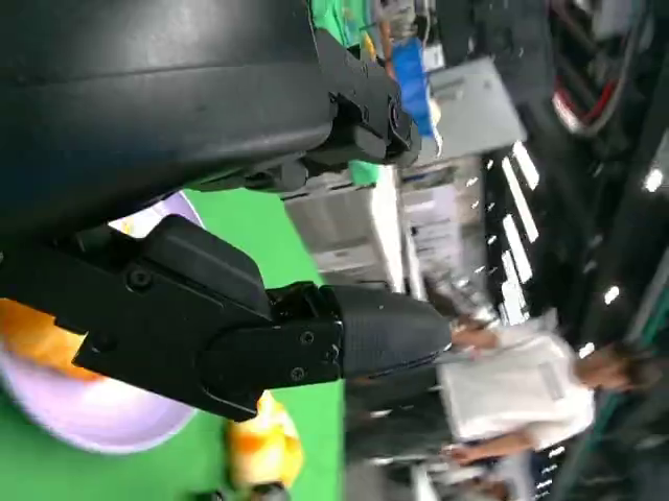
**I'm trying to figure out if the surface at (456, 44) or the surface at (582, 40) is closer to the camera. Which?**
The surface at (456, 44)

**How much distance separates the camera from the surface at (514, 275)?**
About 4.70 metres

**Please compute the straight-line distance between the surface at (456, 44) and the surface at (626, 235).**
About 2.60 metres

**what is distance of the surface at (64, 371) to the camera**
About 0.22 metres

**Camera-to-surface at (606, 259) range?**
About 3.88 metres

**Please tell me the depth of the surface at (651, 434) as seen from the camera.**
About 3.36 metres

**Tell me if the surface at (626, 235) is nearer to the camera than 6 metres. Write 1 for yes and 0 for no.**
1

